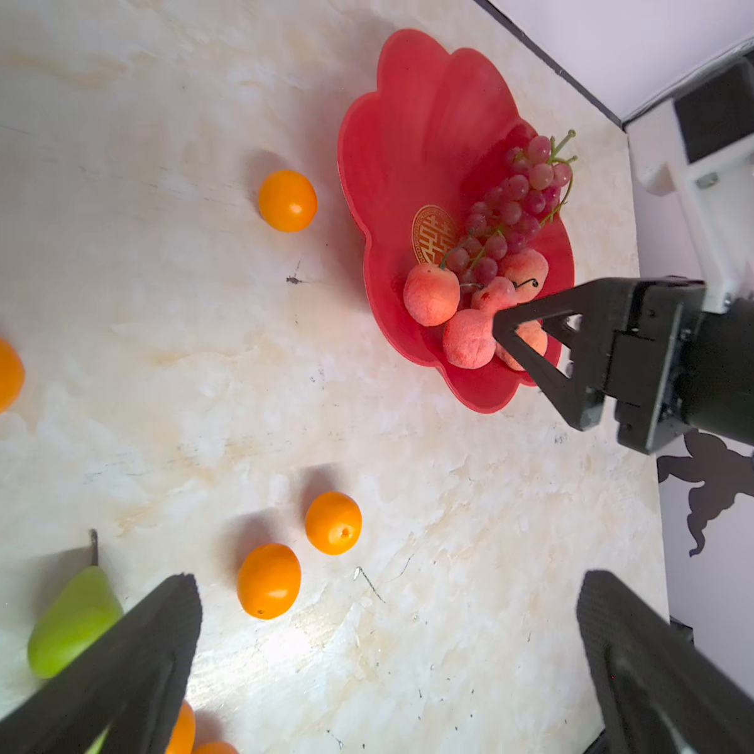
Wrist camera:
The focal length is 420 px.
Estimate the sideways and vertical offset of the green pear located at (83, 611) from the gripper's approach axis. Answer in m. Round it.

left by 0.12 m and down by 0.07 m

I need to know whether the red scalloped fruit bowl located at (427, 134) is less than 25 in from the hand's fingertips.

yes

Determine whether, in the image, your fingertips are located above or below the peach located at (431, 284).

below

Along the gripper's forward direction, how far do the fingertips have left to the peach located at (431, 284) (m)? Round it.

0.22 m

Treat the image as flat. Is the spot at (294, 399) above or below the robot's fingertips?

above

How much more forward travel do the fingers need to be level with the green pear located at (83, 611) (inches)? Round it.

2 in

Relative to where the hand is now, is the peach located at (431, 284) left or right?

right

